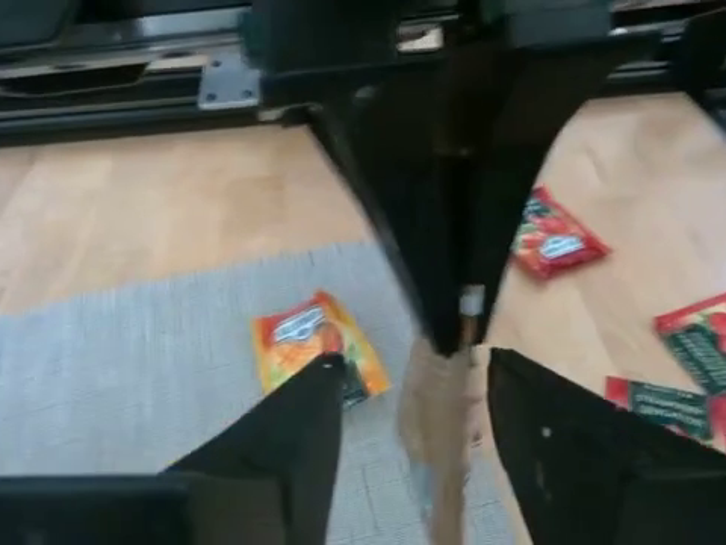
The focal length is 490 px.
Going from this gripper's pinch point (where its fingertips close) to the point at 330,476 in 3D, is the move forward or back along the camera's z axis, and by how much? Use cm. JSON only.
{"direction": "back", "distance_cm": 2.1}

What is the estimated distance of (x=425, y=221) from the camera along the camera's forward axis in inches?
3.92

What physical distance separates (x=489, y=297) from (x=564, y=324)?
0.216 metres

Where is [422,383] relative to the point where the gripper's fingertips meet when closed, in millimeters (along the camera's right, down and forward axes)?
(5, 9, 19)

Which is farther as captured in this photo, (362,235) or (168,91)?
(168,91)

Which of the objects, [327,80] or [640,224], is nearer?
[327,80]

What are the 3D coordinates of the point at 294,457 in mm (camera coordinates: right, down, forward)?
(-9, 24, 62)

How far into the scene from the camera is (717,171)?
0.385 meters

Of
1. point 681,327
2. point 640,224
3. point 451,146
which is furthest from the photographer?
point 640,224

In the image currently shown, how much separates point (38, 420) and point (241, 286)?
13.4 cm

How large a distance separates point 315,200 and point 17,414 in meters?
0.229

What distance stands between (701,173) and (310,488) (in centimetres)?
43.1

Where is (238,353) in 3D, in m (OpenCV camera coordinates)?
(-0.074, 0.048, 0.292)

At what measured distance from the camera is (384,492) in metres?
0.243

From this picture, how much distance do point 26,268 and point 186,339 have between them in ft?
0.446

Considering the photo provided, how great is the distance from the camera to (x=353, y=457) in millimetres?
253

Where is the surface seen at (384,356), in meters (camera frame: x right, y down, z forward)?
(0.013, 0.050, 0.289)

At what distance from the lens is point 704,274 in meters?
0.324

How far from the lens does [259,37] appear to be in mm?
78

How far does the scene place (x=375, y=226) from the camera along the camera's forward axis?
101 millimetres

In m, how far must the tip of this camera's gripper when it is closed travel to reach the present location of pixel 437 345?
0.009

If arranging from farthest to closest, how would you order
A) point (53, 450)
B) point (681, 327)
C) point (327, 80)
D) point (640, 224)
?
point (640, 224) > point (681, 327) > point (53, 450) > point (327, 80)

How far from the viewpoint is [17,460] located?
25.4 cm

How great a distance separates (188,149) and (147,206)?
0.069 meters

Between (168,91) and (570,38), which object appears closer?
(570,38)

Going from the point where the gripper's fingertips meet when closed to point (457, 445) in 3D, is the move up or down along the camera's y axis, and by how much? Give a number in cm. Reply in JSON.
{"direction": "down", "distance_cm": 2.2}

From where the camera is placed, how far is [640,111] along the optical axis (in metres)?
0.435
